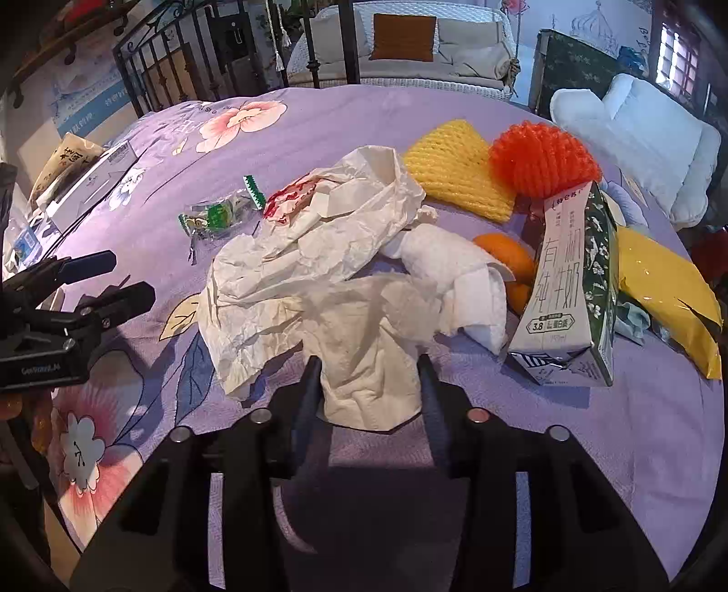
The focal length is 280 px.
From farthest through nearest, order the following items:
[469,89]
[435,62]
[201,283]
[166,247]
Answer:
1. [435,62]
2. [469,89]
3. [166,247]
4. [201,283]

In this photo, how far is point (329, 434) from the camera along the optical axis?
111 millimetres

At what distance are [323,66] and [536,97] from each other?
152.0cm

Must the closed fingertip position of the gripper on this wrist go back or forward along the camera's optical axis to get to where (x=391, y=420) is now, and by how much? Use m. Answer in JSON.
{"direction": "back", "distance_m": 0.025}

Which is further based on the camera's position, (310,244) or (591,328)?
(310,244)

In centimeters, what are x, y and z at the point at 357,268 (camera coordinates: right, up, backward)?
(-0.5, 1.2, -13.1)

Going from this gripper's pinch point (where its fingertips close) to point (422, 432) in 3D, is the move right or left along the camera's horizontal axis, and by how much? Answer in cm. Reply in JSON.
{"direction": "right", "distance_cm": 2.2}

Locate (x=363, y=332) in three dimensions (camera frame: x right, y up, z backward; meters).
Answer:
(-0.002, -0.014, -0.105)

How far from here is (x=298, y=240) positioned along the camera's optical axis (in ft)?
0.463

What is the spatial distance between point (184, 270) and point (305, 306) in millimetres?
126

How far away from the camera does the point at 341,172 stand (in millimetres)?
159

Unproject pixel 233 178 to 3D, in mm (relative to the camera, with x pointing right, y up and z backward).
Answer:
(-134, 115, -236)

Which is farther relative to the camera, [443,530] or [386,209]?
[386,209]

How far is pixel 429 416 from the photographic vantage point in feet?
0.298

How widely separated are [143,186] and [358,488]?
1.368ft

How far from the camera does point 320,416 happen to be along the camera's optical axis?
0.351 ft

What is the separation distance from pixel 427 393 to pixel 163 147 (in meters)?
0.568

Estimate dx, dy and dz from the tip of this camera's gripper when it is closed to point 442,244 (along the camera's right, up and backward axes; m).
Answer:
(0.036, 0.062, -0.010)

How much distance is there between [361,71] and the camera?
102.1 centimetres

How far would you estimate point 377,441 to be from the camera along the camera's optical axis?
0.358ft

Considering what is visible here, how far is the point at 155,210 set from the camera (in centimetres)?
22.7

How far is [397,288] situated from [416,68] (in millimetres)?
1400

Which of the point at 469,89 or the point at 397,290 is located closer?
the point at 397,290

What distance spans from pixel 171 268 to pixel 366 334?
0.176m

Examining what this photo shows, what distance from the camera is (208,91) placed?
74.5 cm

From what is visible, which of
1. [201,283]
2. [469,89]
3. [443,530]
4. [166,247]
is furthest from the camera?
[469,89]

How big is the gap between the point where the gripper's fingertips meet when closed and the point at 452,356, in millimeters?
40
